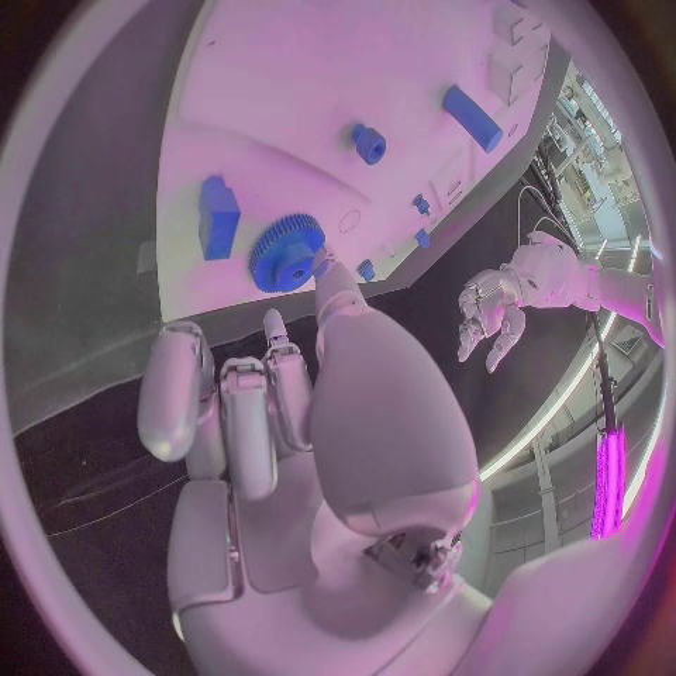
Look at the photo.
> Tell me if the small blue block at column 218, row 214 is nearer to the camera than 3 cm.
No.
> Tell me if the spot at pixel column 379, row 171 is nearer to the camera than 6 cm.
No.
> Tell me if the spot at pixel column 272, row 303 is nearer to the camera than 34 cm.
Yes.
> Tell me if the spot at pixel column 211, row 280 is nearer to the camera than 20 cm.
Yes.
